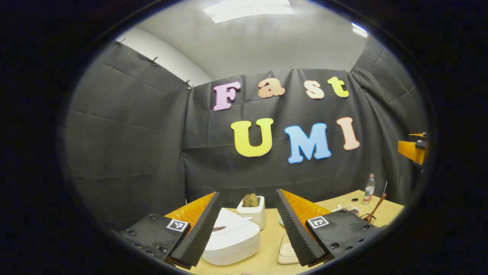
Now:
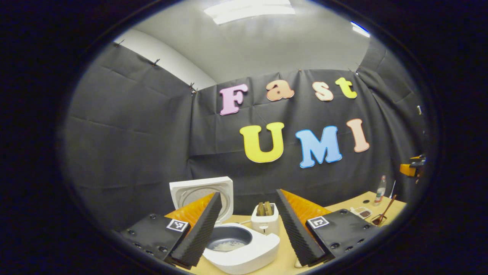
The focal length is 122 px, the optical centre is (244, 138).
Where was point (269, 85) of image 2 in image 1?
[261, 83]
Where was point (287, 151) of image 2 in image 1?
[276, 146]
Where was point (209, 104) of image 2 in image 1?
[203, 100]
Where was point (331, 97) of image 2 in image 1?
[321, 96]
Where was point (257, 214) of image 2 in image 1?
[243, 205]
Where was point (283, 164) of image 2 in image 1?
[272, 159]
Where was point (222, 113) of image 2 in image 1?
[215, 109]
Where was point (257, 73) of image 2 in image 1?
[252, 71]
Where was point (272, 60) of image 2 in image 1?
[269, 58]
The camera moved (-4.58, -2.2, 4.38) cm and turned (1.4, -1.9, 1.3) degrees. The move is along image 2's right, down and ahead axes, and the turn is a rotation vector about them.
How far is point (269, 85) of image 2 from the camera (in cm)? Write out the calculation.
In image 1: (261, 83)
Lens distortion: too large to triangulate
Estimated depth ≈ 107.6 cm
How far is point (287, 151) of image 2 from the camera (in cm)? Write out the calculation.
In image 1: (276, 146)
Lens distortion: small
With the camera's turn undone = (276, 146) rotated by (-1.4, 1.9, -1.3) degrees = (281, 148)
Disparity in x = 281 - 287 = -6 px, too small to triangulate
Estimated depth ≈ 86.5 cm
